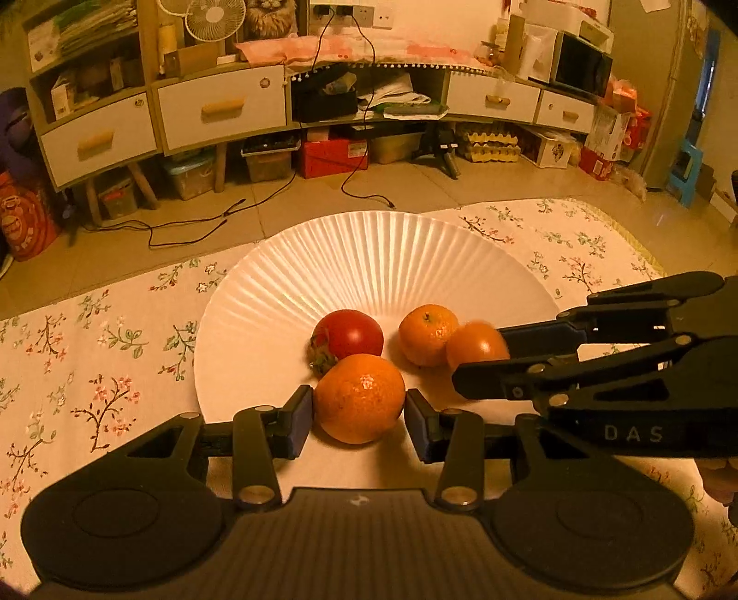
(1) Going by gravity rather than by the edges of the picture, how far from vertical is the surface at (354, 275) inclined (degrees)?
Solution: 63
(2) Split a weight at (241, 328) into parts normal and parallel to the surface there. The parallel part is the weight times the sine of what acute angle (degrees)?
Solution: 30
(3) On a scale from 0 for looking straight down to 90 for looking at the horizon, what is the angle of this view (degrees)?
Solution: 43
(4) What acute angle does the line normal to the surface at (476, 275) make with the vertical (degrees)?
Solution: 30
